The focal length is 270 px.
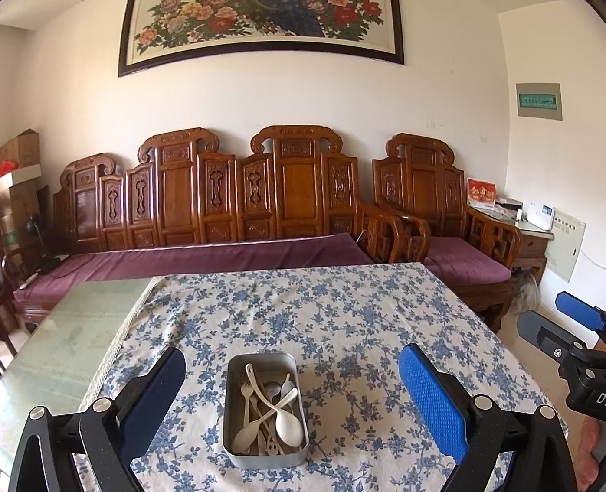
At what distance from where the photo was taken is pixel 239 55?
1257mm

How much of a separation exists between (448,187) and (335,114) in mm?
874

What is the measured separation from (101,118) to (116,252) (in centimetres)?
91.4

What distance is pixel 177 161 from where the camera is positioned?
1382mm

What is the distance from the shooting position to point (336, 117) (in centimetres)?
146.1

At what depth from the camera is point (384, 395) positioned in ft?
1.385

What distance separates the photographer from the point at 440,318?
0.638 meters

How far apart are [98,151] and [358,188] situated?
1709 mm

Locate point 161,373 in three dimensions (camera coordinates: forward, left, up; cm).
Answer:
(8.4, 5.5, -4.8)

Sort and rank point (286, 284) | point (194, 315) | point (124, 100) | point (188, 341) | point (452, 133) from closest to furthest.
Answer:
point (188, 341) → point (194, 315) → point (286, 284) → point (124, 100) → point (452, 133)

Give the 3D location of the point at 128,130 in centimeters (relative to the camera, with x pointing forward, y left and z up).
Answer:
(130.0, 107.6, 76.0)

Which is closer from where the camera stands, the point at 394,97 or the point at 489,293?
the point at 489,293

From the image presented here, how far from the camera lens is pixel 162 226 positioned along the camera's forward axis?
1422 millimetres

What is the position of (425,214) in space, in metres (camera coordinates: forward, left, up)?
(1.589, -0.790, 0.215)

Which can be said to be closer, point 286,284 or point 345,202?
point 286,284

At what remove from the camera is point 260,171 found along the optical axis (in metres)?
1.458

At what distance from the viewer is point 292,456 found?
0.900 ft

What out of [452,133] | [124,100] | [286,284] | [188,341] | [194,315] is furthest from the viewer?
[452,133]

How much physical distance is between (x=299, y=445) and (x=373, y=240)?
1061 mm

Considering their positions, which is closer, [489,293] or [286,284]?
[286,284]

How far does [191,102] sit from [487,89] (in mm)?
2123

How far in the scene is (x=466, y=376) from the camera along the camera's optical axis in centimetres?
44.0

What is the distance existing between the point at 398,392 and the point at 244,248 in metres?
1.097
